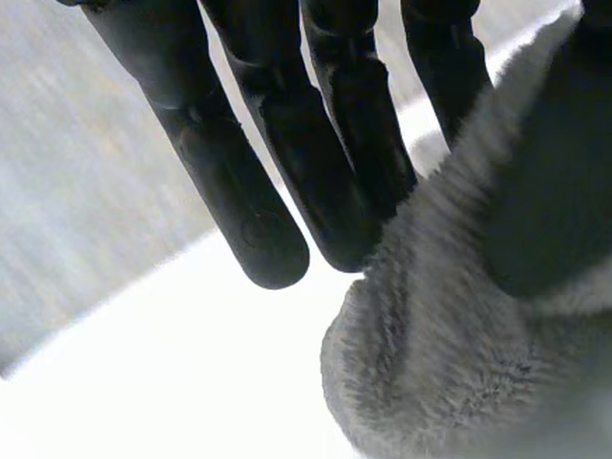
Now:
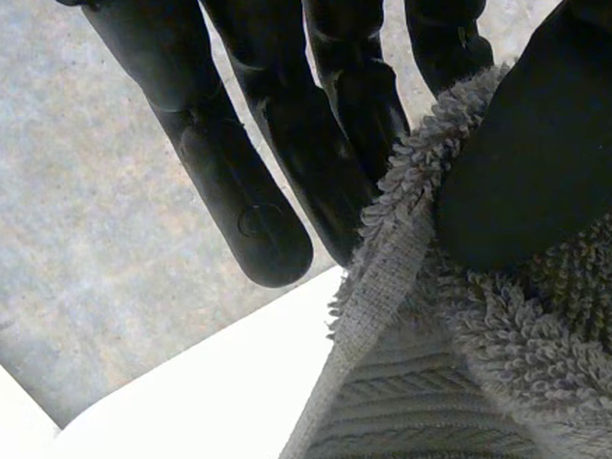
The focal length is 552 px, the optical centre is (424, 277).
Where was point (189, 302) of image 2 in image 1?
[132, 230]
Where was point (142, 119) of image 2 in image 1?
[50, 17]
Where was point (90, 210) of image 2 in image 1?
[3, 128]
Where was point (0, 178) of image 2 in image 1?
out of view
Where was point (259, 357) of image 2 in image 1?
[210, 276]
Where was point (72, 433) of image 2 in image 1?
[13, 378]
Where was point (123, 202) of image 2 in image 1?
[42, 117]
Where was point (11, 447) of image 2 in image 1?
out of view
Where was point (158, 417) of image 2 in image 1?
[103, 348]
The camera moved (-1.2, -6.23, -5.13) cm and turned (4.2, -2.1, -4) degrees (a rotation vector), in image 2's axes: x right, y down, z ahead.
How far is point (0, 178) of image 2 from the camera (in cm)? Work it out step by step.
In image 1: out of view, so can't triangulate
Depth by eye ≈ 60.0 cm
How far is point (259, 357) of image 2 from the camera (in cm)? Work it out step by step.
In image 1: (210, 276)
Lens distortion: small
Corrected for the turn = (210, 276) rotated by (-4.2, 2.1, 4) degrees = (232, 302)
Shift in y = 302 - 357 = -55 px
Pixels from centre = 302 - 277 = 25 px
Depth = (focal length · move down - pixels from centre · move ahead) / shift = (552 · (-6.23) - 25 · (-5.13)) / (-55) = (-3438.96 - (-128.25)) / (-55) = -3310.71 / (-55) = 60.2 cm
